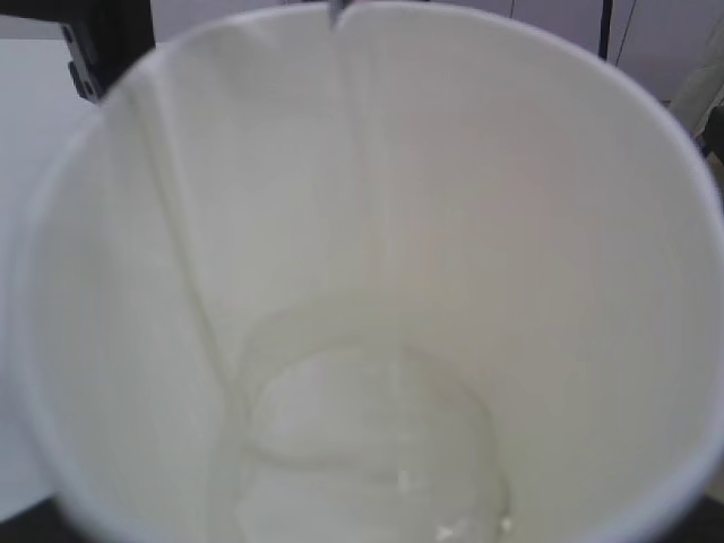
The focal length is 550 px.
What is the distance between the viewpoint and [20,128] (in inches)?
15.48

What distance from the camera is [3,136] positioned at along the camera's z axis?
0.385 m
